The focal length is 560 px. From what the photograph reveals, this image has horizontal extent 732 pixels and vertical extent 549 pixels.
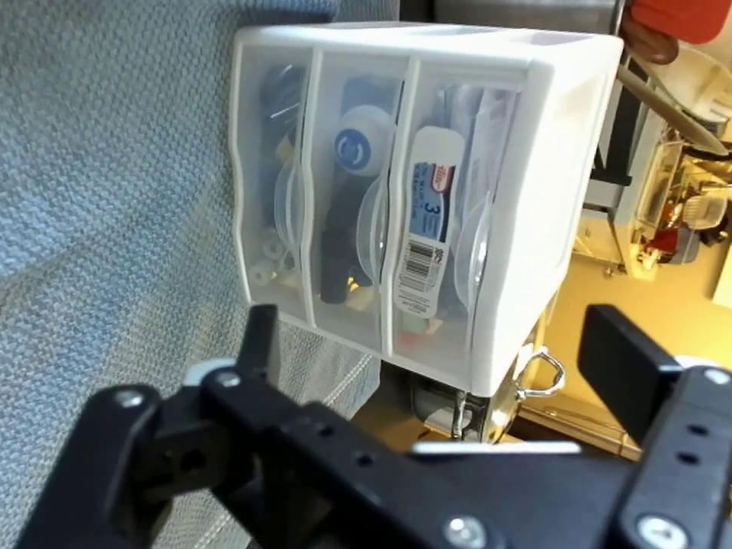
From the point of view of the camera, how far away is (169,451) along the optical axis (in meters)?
0.109

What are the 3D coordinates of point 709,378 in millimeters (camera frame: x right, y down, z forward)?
(71, 21, 120)

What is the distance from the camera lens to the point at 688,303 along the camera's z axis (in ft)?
11.889

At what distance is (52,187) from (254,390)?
17.4 cm

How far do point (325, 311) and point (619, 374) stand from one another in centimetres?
21.5

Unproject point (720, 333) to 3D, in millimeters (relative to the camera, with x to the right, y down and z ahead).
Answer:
(2146, 360, 3555)

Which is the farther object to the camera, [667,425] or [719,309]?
[719,309]

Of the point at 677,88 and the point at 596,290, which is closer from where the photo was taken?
the point at 677,88

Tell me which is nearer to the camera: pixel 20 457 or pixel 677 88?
pixel 20 457

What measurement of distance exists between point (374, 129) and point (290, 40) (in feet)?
0.219

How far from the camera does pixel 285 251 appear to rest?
13.40 inches

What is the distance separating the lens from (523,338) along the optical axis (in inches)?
13.76

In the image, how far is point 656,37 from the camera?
51.7 centimetres

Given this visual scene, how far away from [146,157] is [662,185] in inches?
68.99

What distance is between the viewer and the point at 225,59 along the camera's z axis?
298mm

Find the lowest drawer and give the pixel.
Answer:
(274, 184)

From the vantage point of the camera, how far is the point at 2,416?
238 mm

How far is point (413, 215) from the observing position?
28.2 centimetres
